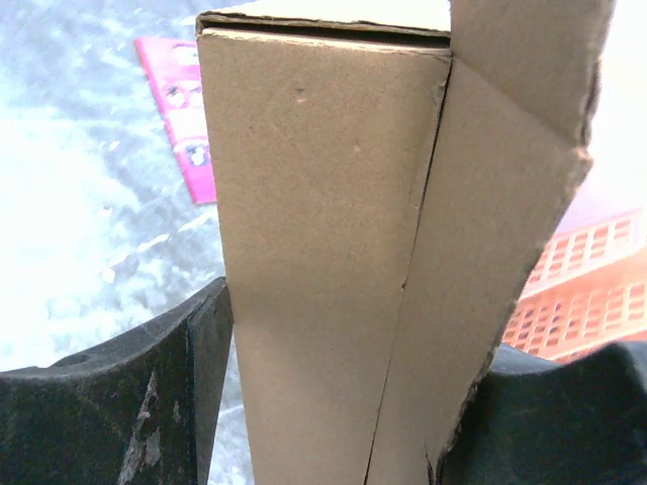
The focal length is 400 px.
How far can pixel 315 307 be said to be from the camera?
13.1 cm

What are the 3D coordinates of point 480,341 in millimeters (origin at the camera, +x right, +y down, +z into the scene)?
(25, 17, 66)

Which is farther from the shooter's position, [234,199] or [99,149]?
[99,149]

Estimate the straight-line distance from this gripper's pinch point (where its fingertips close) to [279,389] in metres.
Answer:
0.049

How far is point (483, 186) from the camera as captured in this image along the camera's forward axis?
65 millimetres

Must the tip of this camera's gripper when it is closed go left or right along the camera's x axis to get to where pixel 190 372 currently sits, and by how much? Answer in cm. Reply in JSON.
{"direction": "left", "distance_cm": 3.3}

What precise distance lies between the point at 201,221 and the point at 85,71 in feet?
0.602

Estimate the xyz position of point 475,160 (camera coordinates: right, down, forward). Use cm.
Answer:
(2.5, -1.4, 6.8)

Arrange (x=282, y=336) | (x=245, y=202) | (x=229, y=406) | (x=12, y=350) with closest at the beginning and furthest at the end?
1. (x=245, y=202)
2. (x=282, y=336)
3. (x=12, y=350)
4. (x=229, y=406)

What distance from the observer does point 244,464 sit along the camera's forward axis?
0.354 metres

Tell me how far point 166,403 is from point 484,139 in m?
0.083

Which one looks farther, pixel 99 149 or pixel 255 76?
pixel 99 149

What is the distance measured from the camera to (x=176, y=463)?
9.2 centimetres

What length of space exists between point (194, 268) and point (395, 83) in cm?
33.8

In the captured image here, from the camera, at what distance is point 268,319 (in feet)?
0.460

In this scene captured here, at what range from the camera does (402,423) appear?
0.118 meters

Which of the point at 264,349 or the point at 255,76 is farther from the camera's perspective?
the point at 264,349

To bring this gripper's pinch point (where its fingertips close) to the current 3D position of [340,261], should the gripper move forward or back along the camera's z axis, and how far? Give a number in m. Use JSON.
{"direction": "back", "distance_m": 0.032}

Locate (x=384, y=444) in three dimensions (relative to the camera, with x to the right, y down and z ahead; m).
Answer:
(0.019, 0.073, 0.142)

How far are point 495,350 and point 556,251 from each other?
0.455 m

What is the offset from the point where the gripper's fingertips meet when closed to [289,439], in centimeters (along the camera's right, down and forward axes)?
(-1.6, 7.3, 2.9)

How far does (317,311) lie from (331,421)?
6.0 cm

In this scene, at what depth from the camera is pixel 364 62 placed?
0.087 metres

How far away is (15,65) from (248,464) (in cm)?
41.2

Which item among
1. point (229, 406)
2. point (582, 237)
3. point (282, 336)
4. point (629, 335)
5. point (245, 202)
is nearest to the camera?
point (245, 202)

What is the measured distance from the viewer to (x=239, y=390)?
1.226 ft

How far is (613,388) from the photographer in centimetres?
3.9
